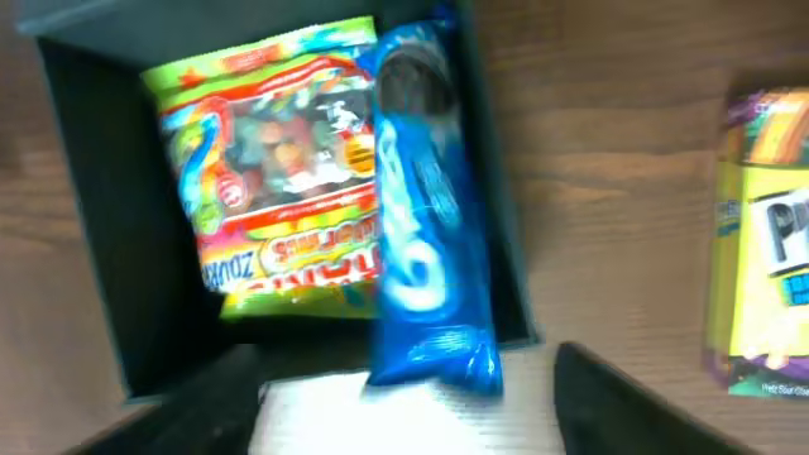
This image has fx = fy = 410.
Question: If the picture were mirrored vertically, on which side of the blue packet at x=424, y=216 would the gummy packet at x=279, y=164 show up, left or right?
(a) right (b) left
Answer: b

Question: Looking at this photo, which side of the gummy packet at x=279, y=164 holds the blue packet at x=424, y=216, left or right?
(a) right (b) left
Answer: a

Question: If one sentence says the yellow Pretz packet at x=765, y=253 is not left of centre and another says the yellow Pretz packet at x=765, y=253 is not right of centre, which sentence is wrong, the first or the second?
(a) the second (b) the first
Answer: a

